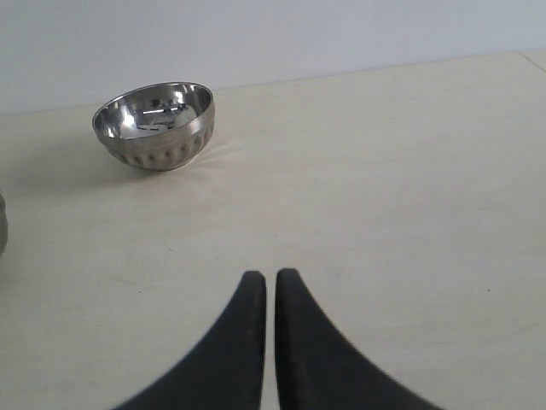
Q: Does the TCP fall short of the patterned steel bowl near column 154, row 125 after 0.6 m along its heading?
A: no
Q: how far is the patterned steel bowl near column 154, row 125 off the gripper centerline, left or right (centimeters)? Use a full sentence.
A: The TCP must translate sideways to align with the patterned steel bowl near column 154, row 125, by 14 cm left.
